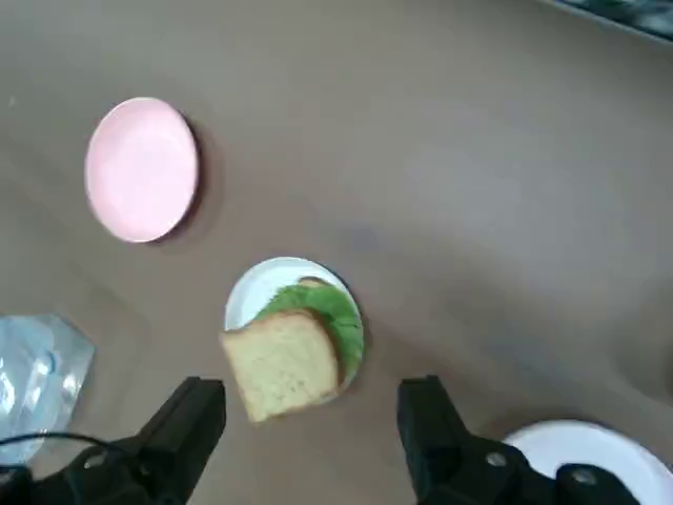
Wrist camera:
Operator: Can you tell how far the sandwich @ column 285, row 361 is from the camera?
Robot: 446 mm
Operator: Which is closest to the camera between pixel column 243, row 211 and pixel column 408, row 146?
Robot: pixel column 408, row 146
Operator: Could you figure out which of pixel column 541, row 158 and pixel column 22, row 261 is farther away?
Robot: pixel column 22, row 261
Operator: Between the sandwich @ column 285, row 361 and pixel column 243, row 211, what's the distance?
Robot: 207 mm
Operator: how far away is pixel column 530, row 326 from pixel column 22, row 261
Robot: 798 mm
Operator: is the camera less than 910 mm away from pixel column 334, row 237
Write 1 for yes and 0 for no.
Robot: 1
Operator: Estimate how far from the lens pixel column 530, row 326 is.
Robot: 421 mm
